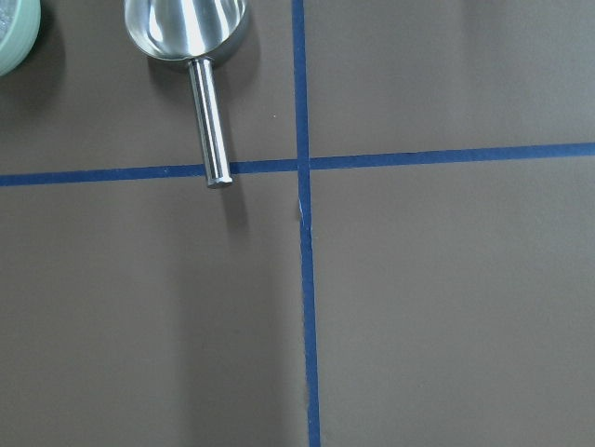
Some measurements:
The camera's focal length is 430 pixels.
Find the distance between the spot at pixel 452,283 and the camera. In centimetres, please. Spell it out.
Thirty-five centimetres.

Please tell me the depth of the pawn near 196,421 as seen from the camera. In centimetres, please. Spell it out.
Not in the image.

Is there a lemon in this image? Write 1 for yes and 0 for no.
0

Camera-to-spot at pixel 241,320 range (centimetres)? Spell it out.
Thirty-seven centimetres.

